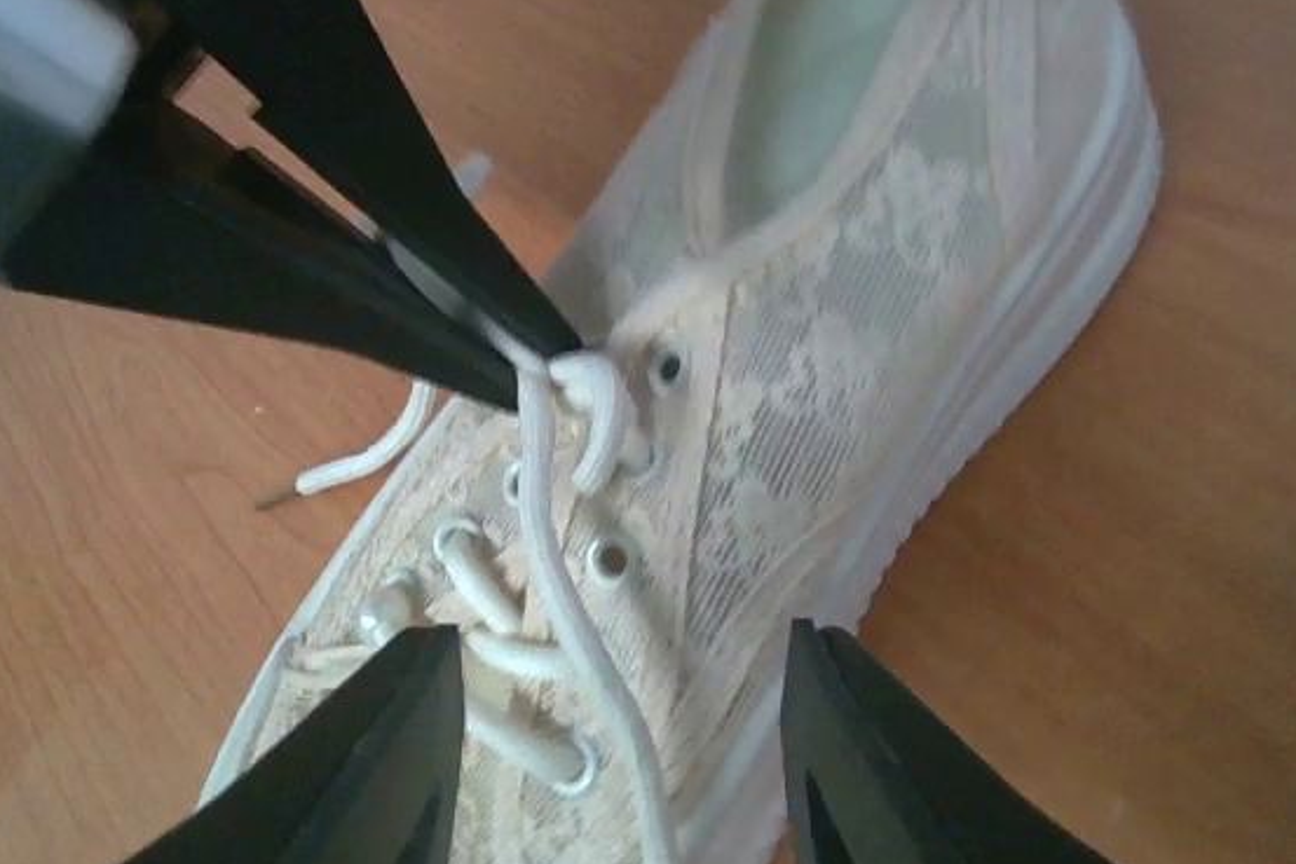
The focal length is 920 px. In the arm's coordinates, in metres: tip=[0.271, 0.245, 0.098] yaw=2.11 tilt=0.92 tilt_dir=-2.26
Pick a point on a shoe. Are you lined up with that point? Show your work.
Shoe: at (880, 200)
Where the gripper would land if it went straight down: (734, 691)
Gap right in the image ≈ 0.028 m
Gap up in the image ≈ 0.065 m
Image right, in the arm's axes = (cos(yaw), sin(yaw)) = (cos(2.11), sin(2.11)) = (-0.513, 0.858)
Image up, in the arm's axes = (-sin(yaw), cos(yaw)) = (-0.858, -0.513)
Move = gap right * image right + gap up * image up = 0.028 * (-0.513, 0.858) + 0.065 * (-0.858, -0.513) = (-0.070, -0.009) m
New position = tip + move = (0.271, 0.245) + (-0.070, -0.009) = (0.201, 0.236) m
Length of the move = sqrt((-0.070)^2 + (-0.009)^2) = 0.071 m
Lined up (within 0.02 m)? 0.071 >= 0.02, so no
